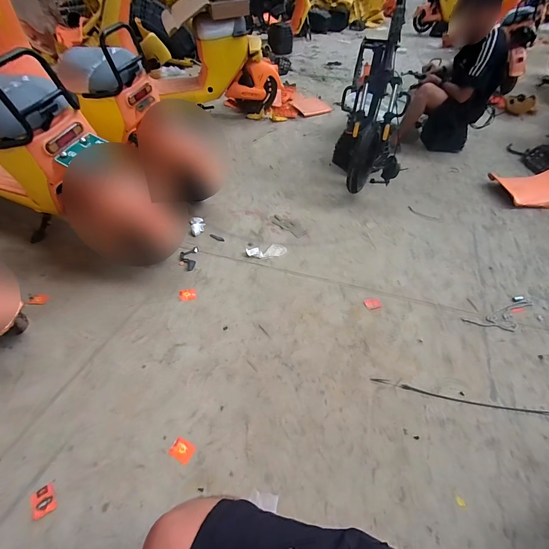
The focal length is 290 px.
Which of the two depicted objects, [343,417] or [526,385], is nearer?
[343,417]

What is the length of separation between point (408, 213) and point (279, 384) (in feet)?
4.219

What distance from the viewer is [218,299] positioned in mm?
1218

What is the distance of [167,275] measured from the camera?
146.7 cm

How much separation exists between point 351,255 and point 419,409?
73.0cm

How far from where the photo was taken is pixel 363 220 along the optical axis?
1.614 meters

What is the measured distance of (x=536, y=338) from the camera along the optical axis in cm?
118.5

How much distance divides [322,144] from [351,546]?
7.418 feet

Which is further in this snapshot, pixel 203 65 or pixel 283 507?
pixel 203 65

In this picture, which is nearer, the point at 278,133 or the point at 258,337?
the point at 258,337

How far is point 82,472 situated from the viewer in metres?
0.807

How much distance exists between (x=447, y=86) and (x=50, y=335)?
2.473m

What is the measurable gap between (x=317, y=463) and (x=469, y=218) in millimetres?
1557

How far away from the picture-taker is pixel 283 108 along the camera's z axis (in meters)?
2.567

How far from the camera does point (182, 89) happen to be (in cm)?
222.9

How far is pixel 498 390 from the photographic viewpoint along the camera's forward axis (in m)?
1.032

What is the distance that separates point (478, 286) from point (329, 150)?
1327mm

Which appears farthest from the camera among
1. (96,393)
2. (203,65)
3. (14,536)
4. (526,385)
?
(203,65)

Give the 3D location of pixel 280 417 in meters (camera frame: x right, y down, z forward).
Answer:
(0.021, 0.464, 0.939)

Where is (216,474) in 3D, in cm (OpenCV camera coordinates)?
(-16.4, 57.1, 82.6)

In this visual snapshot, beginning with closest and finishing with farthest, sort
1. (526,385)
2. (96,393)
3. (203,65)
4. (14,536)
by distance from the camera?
(14,536) → (96,393) → (526,385) → (203,65)

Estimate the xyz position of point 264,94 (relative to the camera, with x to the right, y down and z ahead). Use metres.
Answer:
(-0.083, -1.472, 2.370)

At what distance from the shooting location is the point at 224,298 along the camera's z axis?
4.014 ft
